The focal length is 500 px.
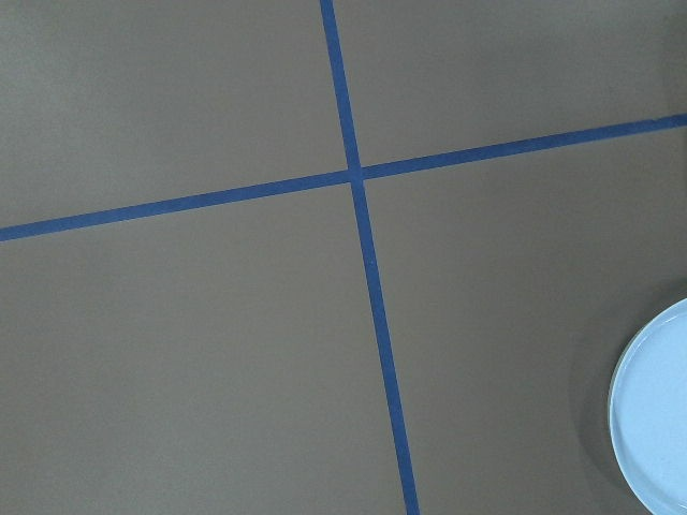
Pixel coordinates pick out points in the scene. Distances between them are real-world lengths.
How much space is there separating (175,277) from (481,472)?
277mm

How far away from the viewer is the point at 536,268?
1.255ft

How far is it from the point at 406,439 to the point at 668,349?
8.25 inches

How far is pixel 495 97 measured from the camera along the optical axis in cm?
38.6

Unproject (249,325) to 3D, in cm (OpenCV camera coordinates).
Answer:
(-7.2, 5.0, 38.2)

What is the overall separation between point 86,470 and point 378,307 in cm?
25.5

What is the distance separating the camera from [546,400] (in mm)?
380

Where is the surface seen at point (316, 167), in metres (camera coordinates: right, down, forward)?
(-0.022, -0.071, 0.385)

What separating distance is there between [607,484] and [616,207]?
211mm

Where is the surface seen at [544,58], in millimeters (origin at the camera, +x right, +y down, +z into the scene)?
(156, -157, 387)

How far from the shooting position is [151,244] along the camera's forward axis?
1.261 ft

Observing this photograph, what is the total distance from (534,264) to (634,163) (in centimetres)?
11.1

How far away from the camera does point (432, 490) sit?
378 millimetres

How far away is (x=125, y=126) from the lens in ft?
1.270

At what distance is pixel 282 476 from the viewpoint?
0.379 metres

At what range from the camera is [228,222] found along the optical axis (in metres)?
0.385

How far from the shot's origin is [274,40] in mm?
388

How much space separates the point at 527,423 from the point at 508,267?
0.391 feet
